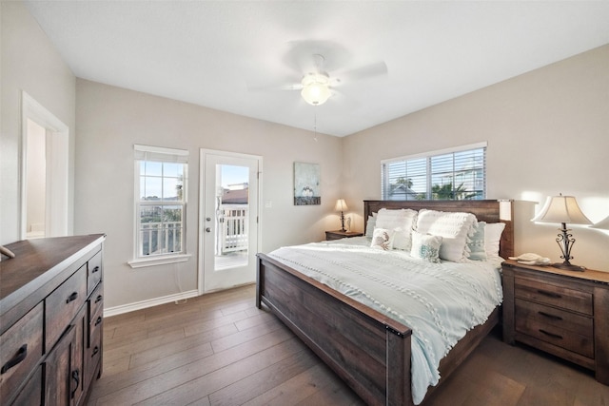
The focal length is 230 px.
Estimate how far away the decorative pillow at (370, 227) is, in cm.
358.2
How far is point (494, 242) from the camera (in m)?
2.518
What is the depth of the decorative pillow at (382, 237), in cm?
287.9
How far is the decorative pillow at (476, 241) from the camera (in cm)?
239.6
